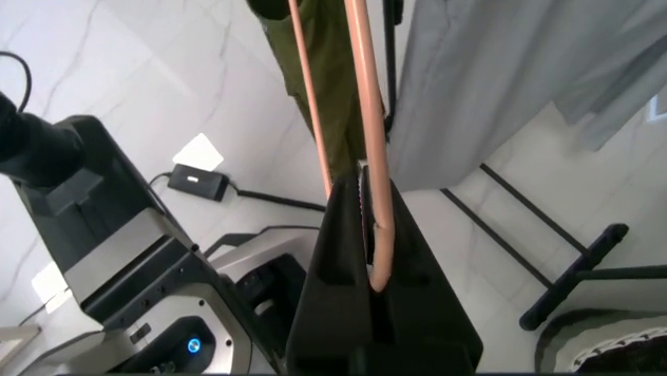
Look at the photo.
Work out whether the spot at pixel (x=68, y=221) or the spot at pixel (x=501, y=238) is the more distant one.
Answer:
the spot at pixel (x=501, y=238)
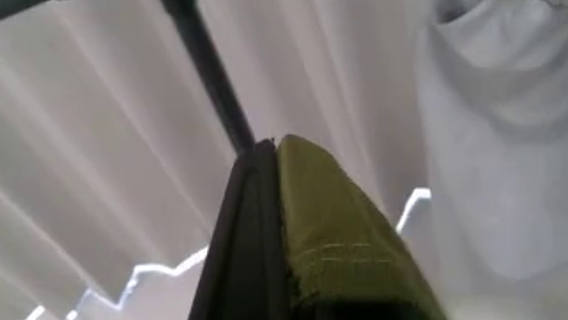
Work out whether the spot at pixel (x=130, y=170) or the spot at pixel (x=439, y=175) is the more distant one.
Answer:
the spot at pixel (x=130, y=170)
